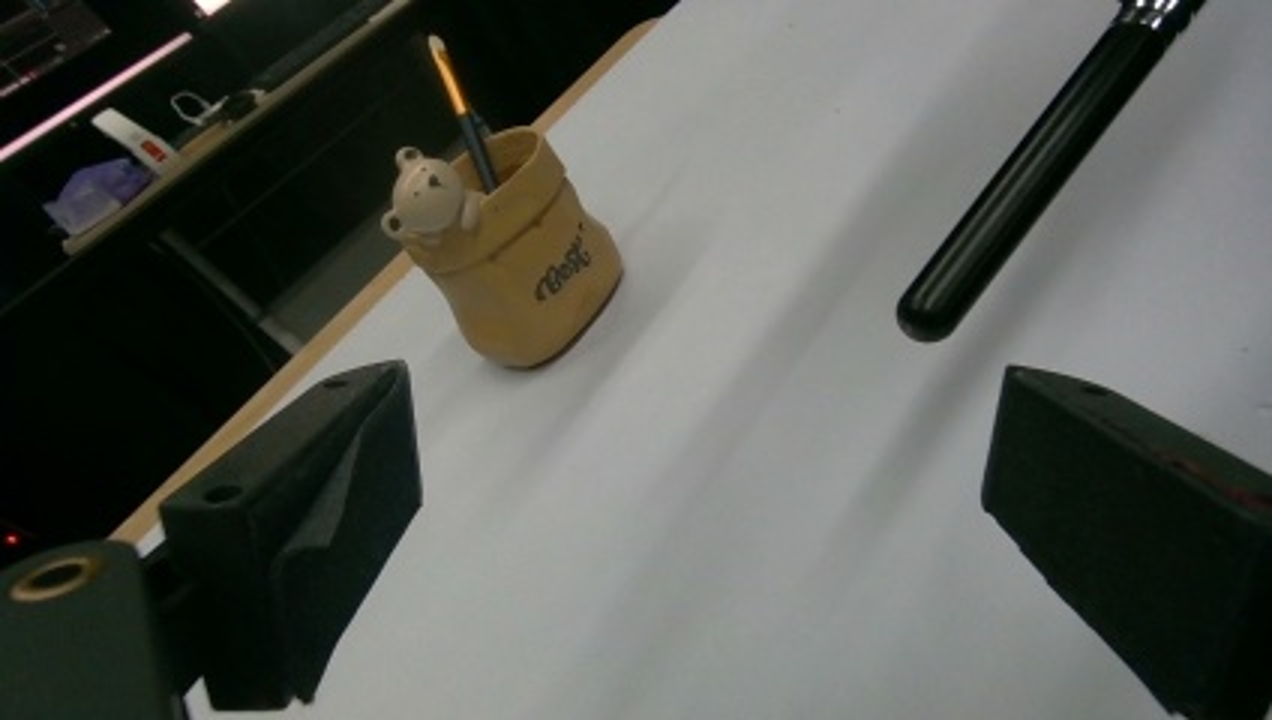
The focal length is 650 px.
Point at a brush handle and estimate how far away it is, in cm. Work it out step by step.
Pixel: (1036, 166)
Endpoints: (1021, 141), (1066, 176)
Size in the image = √((1066 - 1021)² + (176 - 141)²) = 57 px
Physical size ≈ 1.1 cm
Depth = focal length · physical size / size in the image = 650 · 1.1 / 57 = 12.5 cm
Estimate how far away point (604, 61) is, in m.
0.636
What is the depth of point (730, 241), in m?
0.296
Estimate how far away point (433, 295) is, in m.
0.408
